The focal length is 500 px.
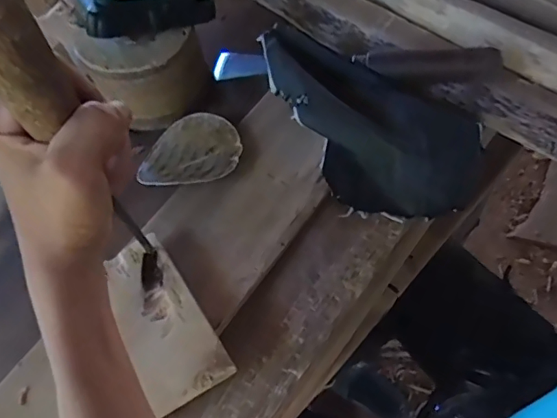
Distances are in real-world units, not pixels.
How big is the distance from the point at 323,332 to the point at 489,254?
91.0 cm

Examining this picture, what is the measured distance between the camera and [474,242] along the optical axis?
1.15 meters

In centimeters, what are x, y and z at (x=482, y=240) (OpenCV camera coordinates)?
(49.0, 7.7, 115.7)

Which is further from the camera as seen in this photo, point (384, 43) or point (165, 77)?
point (384, 43)

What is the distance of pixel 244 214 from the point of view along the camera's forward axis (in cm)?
40.7

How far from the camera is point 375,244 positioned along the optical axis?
39.7 cm

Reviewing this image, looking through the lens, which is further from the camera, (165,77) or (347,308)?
(165,77)

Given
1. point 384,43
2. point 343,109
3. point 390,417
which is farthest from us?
point 390,417

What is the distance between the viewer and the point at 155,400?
328 mm

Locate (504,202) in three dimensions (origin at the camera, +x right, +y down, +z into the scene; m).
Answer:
(0.571, -0.016, 1.217)

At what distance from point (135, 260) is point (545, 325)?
17.19 inches

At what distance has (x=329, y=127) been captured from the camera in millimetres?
411

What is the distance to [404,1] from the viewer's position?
49.3 centimetres

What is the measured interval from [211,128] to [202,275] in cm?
14.0

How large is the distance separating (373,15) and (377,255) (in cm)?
25.7

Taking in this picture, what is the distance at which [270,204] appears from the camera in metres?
0.41

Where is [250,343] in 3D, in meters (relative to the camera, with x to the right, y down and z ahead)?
(-0.020, 0.100, 0.365)

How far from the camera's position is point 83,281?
9.89 inches

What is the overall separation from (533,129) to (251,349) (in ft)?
1.00

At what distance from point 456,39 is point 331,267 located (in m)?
0.26

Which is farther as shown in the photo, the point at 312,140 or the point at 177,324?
the point at 312,140

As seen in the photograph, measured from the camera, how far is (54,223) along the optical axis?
0.772 ft

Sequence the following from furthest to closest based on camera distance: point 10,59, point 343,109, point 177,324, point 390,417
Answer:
point 390,417 → point 343,109 → point 177,324 → point 10,59
